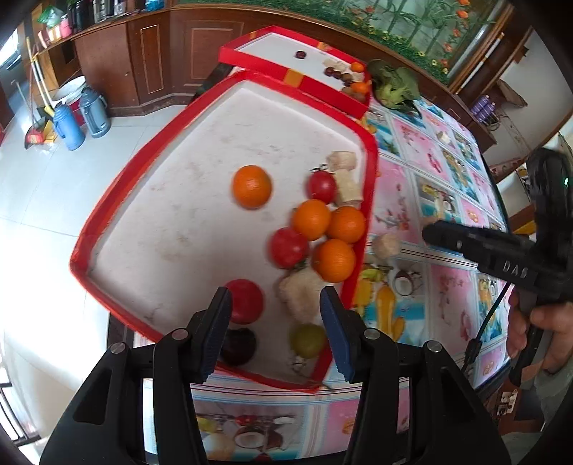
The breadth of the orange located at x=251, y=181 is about thirty-two millimetres.
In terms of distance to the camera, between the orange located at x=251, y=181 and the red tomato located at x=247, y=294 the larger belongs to the orange.
